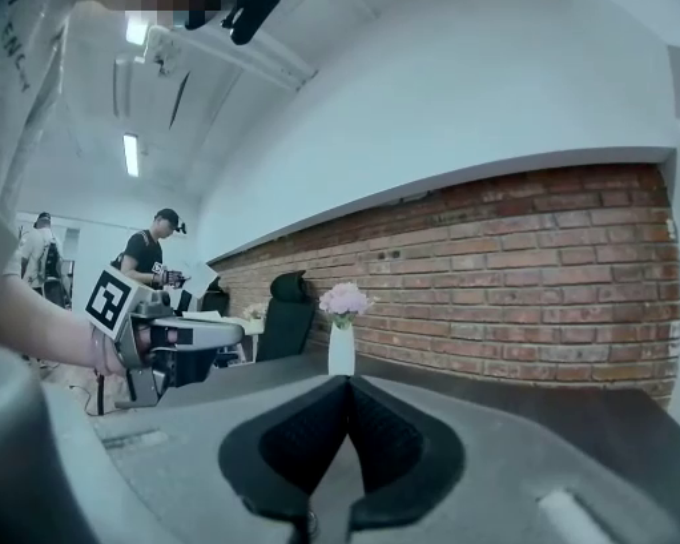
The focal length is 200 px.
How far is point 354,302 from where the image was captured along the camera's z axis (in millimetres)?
486

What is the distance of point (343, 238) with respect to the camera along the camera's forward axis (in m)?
1.059

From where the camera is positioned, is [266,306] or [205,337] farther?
[266,306]

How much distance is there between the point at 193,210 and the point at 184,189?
0.537 metres

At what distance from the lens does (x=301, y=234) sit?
4.362 ft

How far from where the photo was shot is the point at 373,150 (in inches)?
31.84

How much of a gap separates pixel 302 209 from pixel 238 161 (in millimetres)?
1884

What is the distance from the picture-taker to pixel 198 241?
352.8cm

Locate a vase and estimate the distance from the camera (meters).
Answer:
(341, 346), 0.547 meters

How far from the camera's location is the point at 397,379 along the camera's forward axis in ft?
1.956

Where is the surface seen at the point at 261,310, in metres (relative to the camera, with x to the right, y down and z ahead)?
(-0.596, 0.290, 1.457)

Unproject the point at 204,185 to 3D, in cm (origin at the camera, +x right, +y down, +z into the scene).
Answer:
(-279.4, -177.5, 353.9)

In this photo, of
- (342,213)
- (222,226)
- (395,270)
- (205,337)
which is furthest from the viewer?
(222,226)

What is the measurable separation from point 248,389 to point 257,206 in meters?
1.455

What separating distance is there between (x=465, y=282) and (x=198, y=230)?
461.2 centimetres

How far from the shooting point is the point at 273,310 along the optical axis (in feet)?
4.122

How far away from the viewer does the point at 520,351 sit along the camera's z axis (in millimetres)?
472

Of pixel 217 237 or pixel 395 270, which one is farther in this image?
pixel 217 237
